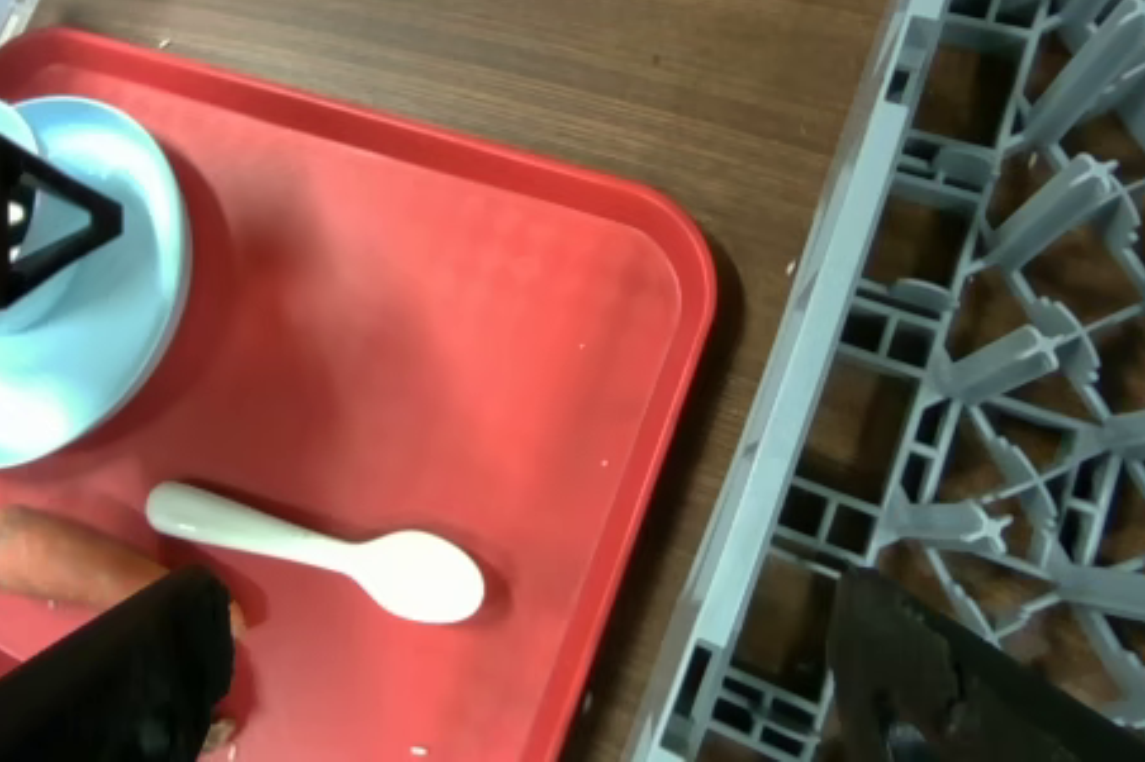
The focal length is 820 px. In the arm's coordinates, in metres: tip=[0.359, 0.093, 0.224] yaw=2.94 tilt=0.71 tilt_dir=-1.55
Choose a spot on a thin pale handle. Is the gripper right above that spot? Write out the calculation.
Thin pale handle: pixel (198, 517)
Where the gripper would land: (640, 551)
Error right in the image ≈ -0.187 m
Error up in the image ≈ 0.012 m
Image right, in the arm's axes = (cos(yaw), sin(yaw)) = (cos(2.94), sin(2.94)) = (-0.980, 0.200)
Image up, in the arm's axes = (-sin(yaw), cos(yaw)) = (-0.200, -0.980)
Move = error right · image right + error up · image up = -0.187 · (-0.980, 0.200) + 0.012 · (-0.200, -0.980) = (0.181, -0.049) m
Target = tip + move = (0.359, 0.093) + (0.181, -0.049) = (0.540, 0.044) m
Distance to move = √(0.181² + (-0.049)²) = 0.188 m
Lined up (within 0.02 m)? 0.188 ≥ 0.02, so no
